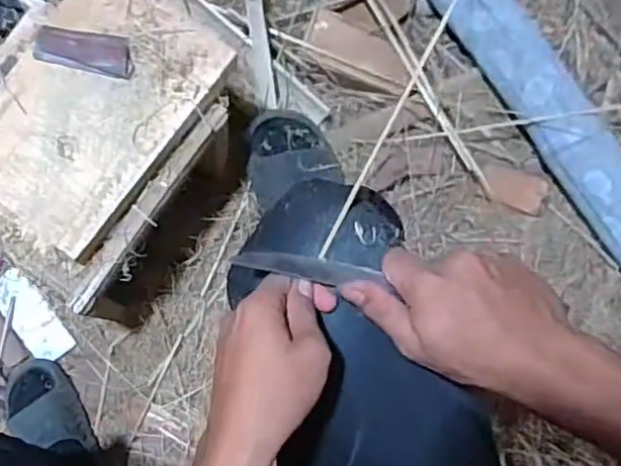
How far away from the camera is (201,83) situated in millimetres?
696

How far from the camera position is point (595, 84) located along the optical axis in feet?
3.31

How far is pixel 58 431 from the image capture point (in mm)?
837

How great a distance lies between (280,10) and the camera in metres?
1.02

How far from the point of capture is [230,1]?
39.17 inches

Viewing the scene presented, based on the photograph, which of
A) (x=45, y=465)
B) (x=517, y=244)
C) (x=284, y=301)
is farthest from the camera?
(x=517, y=244)

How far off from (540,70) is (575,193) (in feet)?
0.57

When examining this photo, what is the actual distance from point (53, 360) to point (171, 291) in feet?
0.74

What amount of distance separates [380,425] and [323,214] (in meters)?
0.15

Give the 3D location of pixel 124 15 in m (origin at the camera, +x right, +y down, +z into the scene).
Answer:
(-0.210, -0.234, 0.692)

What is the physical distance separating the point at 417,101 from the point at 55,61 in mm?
532

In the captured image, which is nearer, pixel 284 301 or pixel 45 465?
pixel 284 301

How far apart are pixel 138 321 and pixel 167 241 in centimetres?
12.8

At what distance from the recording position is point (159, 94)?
2.238ft

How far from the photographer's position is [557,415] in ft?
1.24

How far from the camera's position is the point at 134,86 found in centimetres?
67.6

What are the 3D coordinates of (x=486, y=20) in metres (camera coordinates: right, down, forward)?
(0.217, -0.272, 0.952)

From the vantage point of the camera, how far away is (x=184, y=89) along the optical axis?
69.1 cm

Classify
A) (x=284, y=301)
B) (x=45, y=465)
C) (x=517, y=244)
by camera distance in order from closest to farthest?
(x=284, y=301) → (x=45, y=465) → (x=517, y=244)

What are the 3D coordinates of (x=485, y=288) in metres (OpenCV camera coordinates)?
(0.101, 0.038, 0.402)

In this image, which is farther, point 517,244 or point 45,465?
point 517,244

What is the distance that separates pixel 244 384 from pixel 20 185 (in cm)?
43.2
